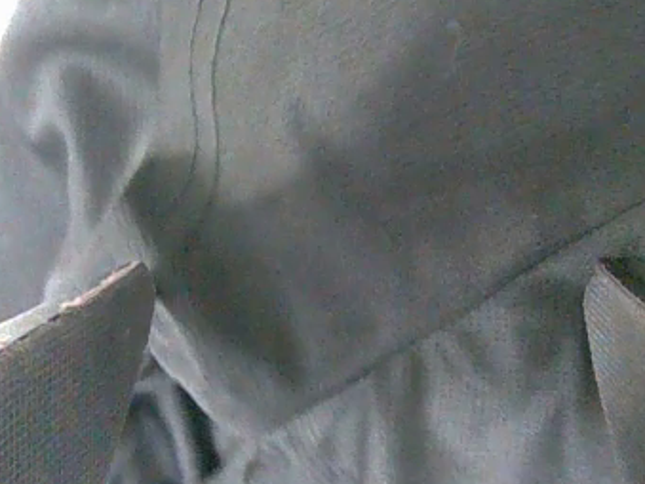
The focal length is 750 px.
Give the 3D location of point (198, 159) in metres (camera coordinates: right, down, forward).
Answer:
(-0.026, -0.018, 0.164)

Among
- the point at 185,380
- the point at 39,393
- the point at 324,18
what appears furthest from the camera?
the point at 185,380

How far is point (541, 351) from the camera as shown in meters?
0.14

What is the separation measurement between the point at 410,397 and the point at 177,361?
57 millimetres

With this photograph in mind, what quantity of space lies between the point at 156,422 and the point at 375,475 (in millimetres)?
65

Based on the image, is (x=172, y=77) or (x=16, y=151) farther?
(x=16, y=151)

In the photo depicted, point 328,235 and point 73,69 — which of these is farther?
point 73,69

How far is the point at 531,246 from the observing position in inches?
5.24

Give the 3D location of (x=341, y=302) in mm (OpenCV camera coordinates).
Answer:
(4, 12, 158)

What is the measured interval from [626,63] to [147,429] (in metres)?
0.15

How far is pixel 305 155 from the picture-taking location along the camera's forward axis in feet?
0.49

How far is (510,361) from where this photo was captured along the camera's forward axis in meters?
0.15

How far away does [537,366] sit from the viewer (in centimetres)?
14.4

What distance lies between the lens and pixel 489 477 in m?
0.16

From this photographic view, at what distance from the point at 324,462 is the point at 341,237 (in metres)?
0.06

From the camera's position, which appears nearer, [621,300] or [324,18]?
[621,300]

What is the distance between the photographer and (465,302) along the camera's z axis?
144 millimetres

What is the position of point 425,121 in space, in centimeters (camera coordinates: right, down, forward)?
(1.9, -2.3, 13.7)

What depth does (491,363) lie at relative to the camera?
148mm

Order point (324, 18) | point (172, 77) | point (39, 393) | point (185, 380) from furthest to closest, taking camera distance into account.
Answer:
1. point (185, 380)
2. point (172, 77)
3. point (324, 18)
4. point (39, 393)

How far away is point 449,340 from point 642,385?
0.05 meters

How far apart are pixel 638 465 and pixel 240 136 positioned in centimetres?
9.7

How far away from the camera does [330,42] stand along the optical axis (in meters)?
0.14
